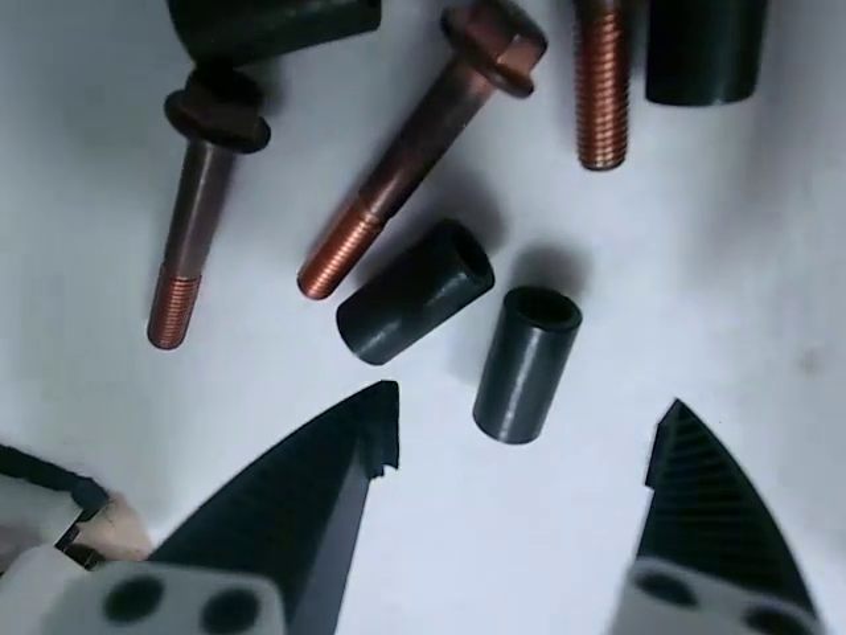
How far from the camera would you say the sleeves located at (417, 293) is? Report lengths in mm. It's roughly 127 millimeters from the lens.
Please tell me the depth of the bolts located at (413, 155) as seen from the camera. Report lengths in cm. Its depth is about 11.6 centimeters.
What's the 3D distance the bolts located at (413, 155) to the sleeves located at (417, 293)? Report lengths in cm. That's roughly 2.8 centimeters.
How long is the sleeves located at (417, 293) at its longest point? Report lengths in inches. 1.5 inches end to end.
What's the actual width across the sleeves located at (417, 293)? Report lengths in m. Best guess: 0.017 meters.
